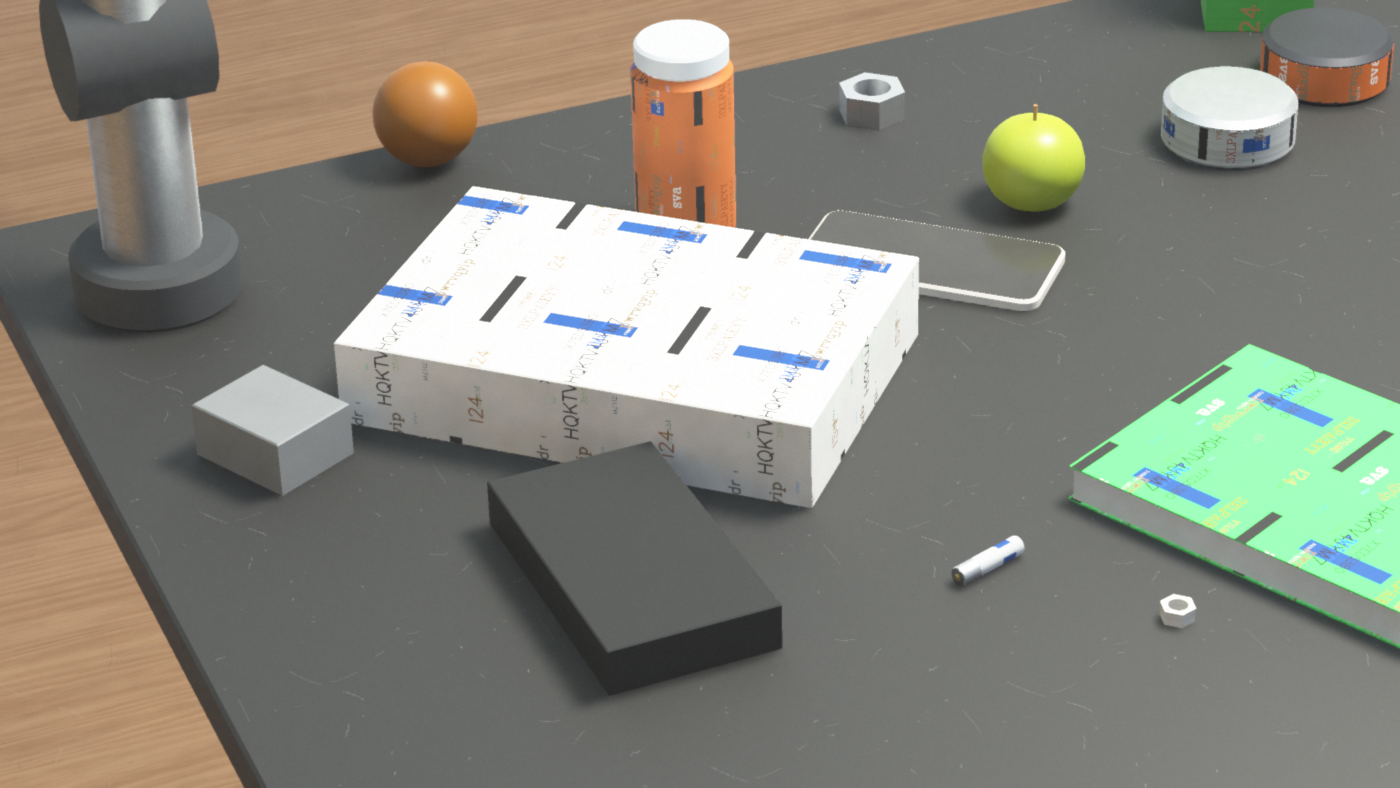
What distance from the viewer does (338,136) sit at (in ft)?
12.304

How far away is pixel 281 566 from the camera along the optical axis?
1.816m

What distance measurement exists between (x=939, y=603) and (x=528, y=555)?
8.45 inches

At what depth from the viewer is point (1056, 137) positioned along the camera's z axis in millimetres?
2098

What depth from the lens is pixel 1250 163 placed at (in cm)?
216.3

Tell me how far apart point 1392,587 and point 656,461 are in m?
0.392

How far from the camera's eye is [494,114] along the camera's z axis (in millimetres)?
3787

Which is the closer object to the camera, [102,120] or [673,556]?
[673,556]

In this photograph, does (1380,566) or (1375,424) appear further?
(1375,424)

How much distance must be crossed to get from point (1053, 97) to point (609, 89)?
5.292 feet

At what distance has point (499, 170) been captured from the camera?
2191 mm

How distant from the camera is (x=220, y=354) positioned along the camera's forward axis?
6.573ft

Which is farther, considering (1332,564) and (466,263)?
(466,263)

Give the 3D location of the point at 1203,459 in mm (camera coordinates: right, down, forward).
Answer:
(270, 35, 1845)

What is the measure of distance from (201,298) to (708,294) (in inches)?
12.14

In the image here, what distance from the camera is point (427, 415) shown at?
6.273 feet

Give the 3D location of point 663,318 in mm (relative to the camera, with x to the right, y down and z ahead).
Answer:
(-20, -42, 1923)
